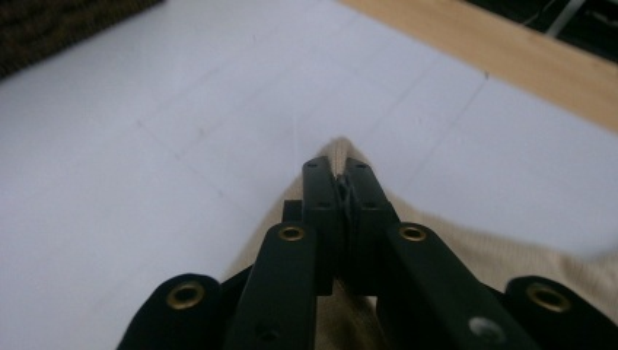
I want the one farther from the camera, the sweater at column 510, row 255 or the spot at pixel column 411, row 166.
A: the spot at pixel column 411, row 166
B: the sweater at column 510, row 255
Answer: A
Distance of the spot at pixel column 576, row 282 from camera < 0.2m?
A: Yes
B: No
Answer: A
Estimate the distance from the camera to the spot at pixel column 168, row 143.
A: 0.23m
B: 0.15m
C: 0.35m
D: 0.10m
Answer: B
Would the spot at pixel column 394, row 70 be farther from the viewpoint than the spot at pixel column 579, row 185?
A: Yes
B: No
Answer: A
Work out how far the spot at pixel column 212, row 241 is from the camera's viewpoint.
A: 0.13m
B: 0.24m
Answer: A
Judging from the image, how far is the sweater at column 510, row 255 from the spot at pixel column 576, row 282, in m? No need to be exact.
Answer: 0.02m
